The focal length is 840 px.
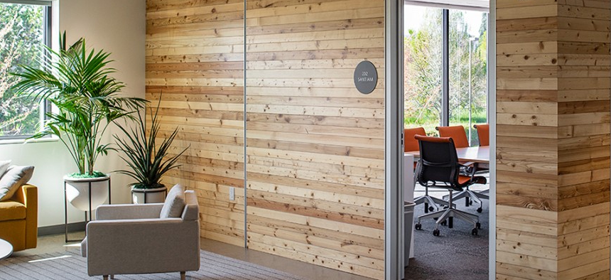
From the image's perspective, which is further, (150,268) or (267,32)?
(267,32)

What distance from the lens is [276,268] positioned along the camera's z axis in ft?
22.7

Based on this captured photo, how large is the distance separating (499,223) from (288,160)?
222cm

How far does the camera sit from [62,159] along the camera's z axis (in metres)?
8.54

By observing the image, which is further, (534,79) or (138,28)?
(138,28)

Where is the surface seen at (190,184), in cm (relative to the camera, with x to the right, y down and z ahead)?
(-117, 45, 850)

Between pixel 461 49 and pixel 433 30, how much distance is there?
0.65 metres

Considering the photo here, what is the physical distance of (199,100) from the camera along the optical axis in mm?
8290

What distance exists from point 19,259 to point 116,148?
1.94 meters

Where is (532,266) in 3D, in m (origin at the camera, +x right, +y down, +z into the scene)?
(1.48, 0.83, 5.54)

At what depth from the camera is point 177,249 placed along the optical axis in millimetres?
5789

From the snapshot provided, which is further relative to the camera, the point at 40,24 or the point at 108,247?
the point at 40,24

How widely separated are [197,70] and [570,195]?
161 inches

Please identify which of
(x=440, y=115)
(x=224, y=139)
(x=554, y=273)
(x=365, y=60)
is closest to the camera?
(x=554, y=273)

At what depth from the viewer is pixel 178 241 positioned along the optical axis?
18.9 feet

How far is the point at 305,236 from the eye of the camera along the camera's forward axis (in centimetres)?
719

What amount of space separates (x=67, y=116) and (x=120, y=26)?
1.20 meters

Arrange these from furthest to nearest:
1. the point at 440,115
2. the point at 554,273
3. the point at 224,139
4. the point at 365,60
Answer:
1. the point at 440,115
2. the point at 224,139
3. the point at 365,60
4. the point at 554,273

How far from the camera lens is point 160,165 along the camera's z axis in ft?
27.5

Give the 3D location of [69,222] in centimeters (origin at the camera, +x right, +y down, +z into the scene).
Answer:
(-243, 85, 856)

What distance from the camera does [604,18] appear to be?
5.77 m

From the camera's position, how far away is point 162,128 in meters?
8.85

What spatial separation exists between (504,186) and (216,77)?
3375mm
